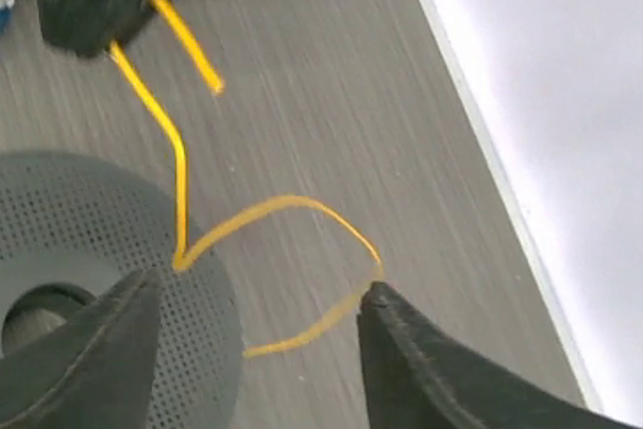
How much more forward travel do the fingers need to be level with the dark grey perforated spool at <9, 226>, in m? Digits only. 0.133
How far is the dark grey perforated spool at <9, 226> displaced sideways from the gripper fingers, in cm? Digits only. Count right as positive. -12.8
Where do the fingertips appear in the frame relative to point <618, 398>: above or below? above
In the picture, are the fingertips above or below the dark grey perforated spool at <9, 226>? below
